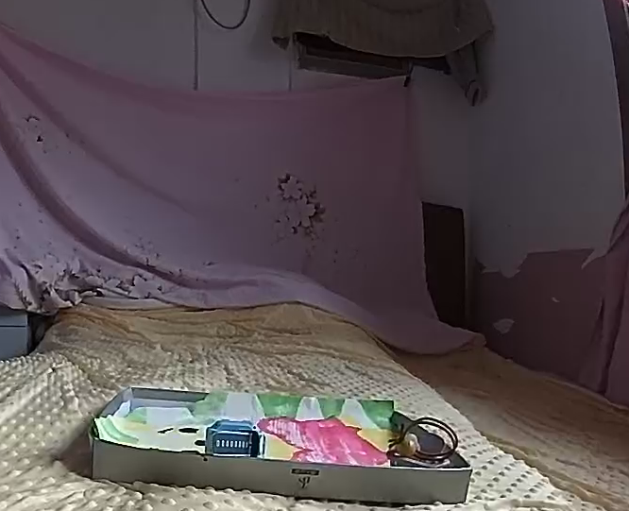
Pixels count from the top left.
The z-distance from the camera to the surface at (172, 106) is 1.997 metres.
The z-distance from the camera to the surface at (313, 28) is 2.040 metres.
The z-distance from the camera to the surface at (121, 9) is 2.005 metres.
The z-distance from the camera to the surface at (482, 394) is 1.351 metres.
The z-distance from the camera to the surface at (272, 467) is 0.456 metres.
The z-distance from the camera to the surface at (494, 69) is 2.060 metres.
